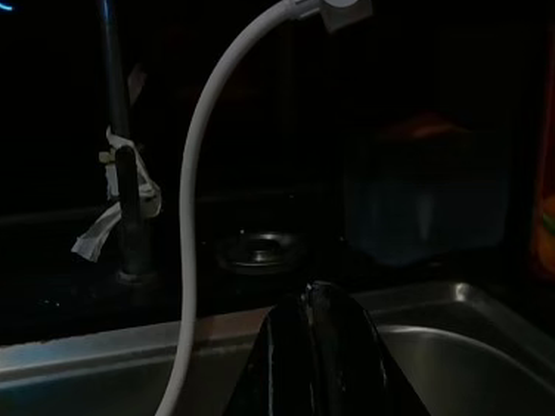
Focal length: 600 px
Need the farther of pixel column 538, row 168 and pixel column 316, row 329 from the camera.
pixel column 538, row 168
Distance of the curved faucet near column 115, row 50 from the lens? [inches]
roughly 17.2 in
Checking: how far is pixel column 145, row 224 from my camera right now? [inches]
roughly 17.5 in
The curved faucet near column 115, row 50 and pixel column 316, row 329: distance? [inches]
roughly 15.4 in
